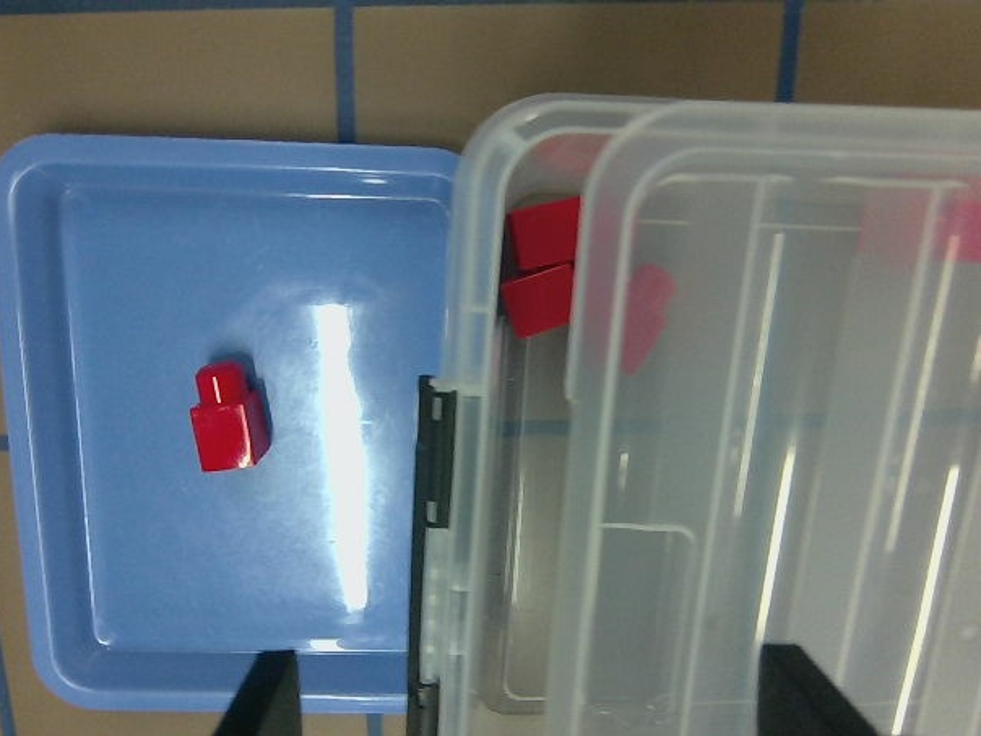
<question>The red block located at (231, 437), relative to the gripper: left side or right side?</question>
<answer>Left</answer>
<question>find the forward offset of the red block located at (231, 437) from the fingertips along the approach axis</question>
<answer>25.0 cm</answer>
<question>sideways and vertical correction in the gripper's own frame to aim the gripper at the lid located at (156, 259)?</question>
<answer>Left 18.5 cm and up 10.2 cm</answer>
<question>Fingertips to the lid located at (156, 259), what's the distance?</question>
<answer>33.9 cm</answer>
